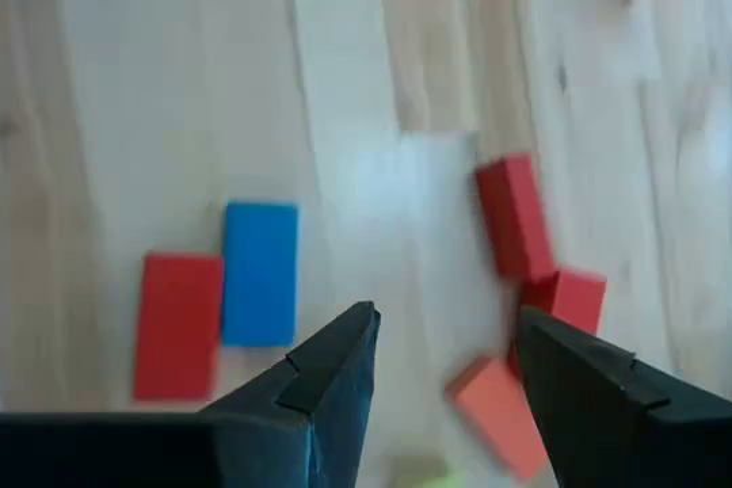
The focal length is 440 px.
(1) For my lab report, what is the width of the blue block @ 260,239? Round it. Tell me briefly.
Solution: Looks like 3 centimeters.
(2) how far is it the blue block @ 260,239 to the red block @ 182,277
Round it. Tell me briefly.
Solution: They're about 3 centimeters apart.
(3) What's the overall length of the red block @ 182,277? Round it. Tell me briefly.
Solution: I'd say 6 centimeters.
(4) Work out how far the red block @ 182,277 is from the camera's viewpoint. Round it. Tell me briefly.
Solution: 18 centimeters.
